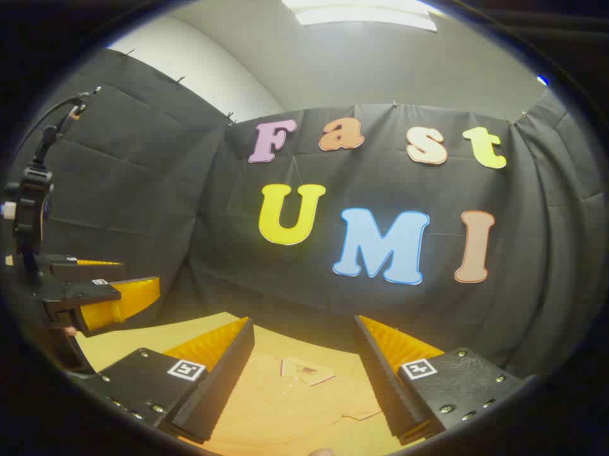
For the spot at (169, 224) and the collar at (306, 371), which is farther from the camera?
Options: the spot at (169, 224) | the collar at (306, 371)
the spot at (169, 224)
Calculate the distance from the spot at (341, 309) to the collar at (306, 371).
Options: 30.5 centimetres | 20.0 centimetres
30.5 centimetres
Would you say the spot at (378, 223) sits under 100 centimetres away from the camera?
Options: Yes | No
Yes
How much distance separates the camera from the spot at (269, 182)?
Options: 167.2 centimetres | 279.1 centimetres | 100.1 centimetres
100.1 centimetres
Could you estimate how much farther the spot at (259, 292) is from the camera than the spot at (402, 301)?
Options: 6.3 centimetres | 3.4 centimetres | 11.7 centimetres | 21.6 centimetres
21.6 centimetres
